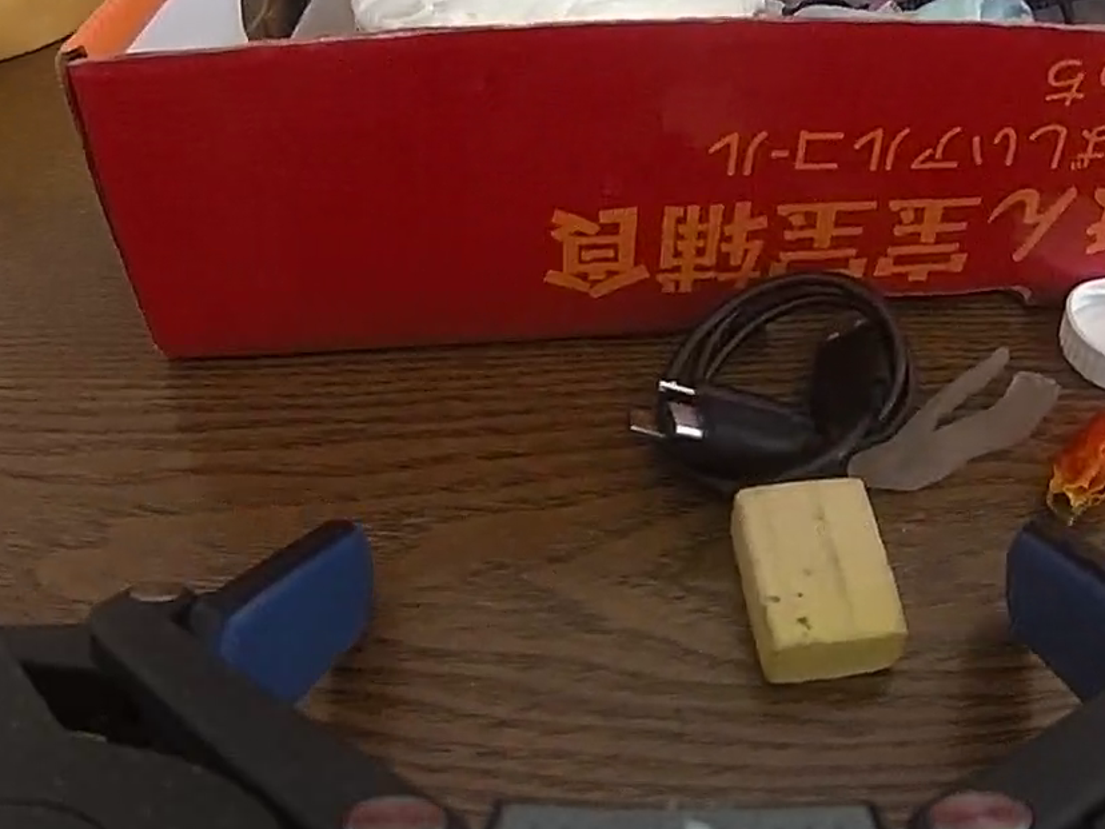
Suppose the picture is rotated 270 degrees clockwise. Is the box at column 299, row 192 then in the bottom or top half? bottom
If the box at column 299, row 192 were shoved to the right across the picture, would it head toward the edge or the middle? the middle
After exchanging the two side halves of this picture, would the right half contain the pale yellow block at column 826, row 614? no
